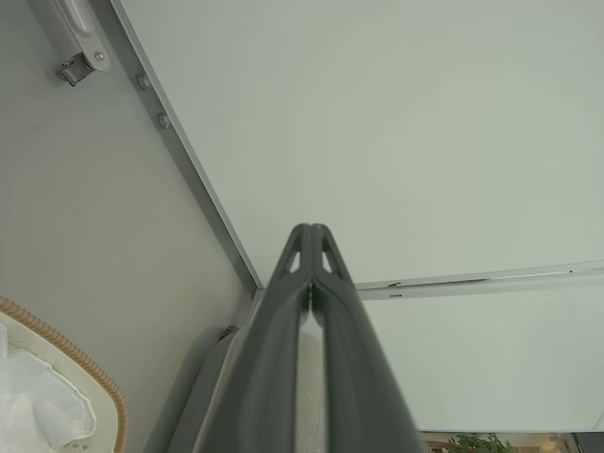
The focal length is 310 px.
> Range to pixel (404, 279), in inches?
Pixel (404, 279) sits about 34.3 in away.
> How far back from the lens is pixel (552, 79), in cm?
Close to 50.7 cm.
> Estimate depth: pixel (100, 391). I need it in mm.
Looks like 380 mm.
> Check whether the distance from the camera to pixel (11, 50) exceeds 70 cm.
no
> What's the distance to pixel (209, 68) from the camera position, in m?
0.593 m from the camera.
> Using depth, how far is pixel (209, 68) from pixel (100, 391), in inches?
Estimated: 22.3 in.
